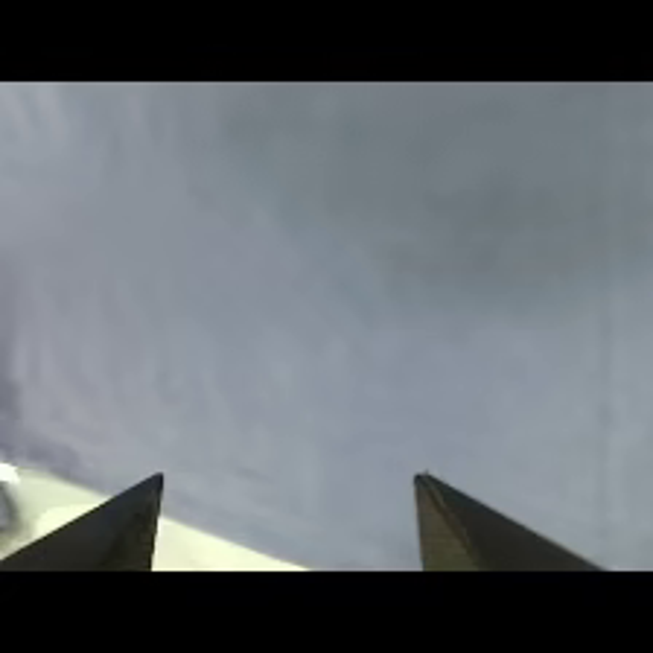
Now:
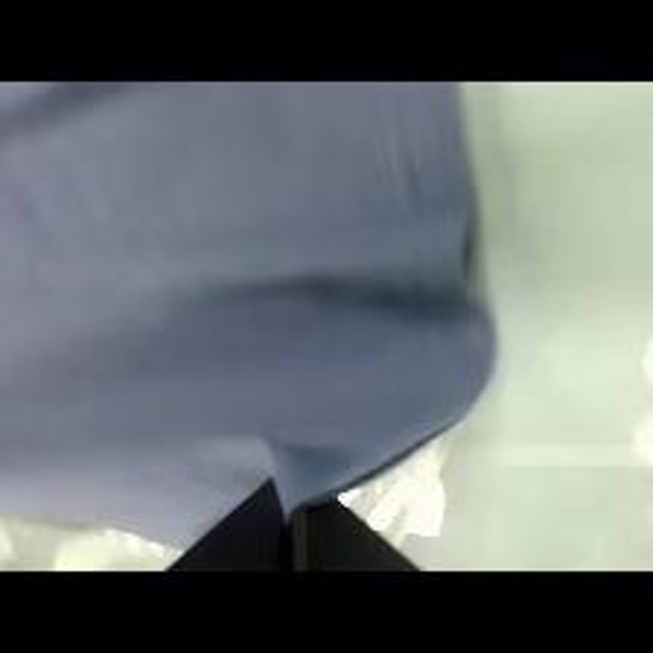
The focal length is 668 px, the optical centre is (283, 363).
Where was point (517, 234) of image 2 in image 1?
out of view
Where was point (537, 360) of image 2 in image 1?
out of view
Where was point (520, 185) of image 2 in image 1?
out of view
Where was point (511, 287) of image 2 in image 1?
out of view
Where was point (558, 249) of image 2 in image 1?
out of view
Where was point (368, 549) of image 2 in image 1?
on the gripper
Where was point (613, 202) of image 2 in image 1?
out of view
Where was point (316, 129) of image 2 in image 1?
out of view
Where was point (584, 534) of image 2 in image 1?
out of view
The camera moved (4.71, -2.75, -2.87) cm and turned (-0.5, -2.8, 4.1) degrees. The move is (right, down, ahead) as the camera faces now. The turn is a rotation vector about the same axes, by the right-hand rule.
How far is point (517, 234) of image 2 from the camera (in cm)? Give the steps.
Match in image 1: out of view, so can't triangulate
Depth by eye ≈ 17.5 cm
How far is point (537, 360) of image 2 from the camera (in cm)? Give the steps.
Match in image 1: out of view, so can't triangulate
Depth by eye ≈ 18.7 cm
